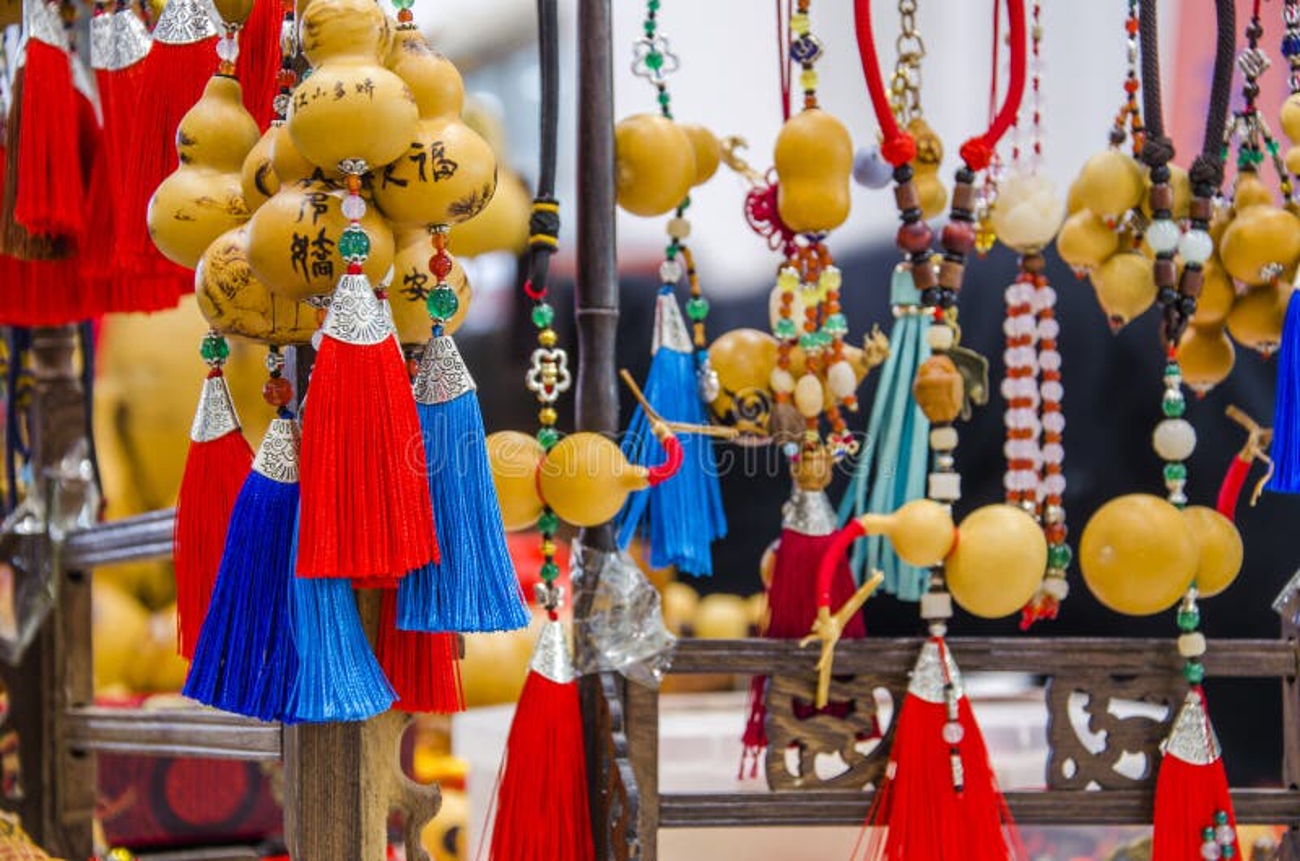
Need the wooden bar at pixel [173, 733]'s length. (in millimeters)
I'd guess 64 millimeters.
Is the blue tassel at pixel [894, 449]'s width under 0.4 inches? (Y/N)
N
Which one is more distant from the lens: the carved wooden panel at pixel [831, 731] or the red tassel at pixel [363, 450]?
Looks like the carved wooden panel.
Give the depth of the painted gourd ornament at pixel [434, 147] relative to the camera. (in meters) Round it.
I'd estimate 0.49 meters.
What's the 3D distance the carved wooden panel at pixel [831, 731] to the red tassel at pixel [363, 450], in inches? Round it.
About 8 inches apart.
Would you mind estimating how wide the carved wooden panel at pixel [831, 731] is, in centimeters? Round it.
About 4 centimeters, judging by the image.
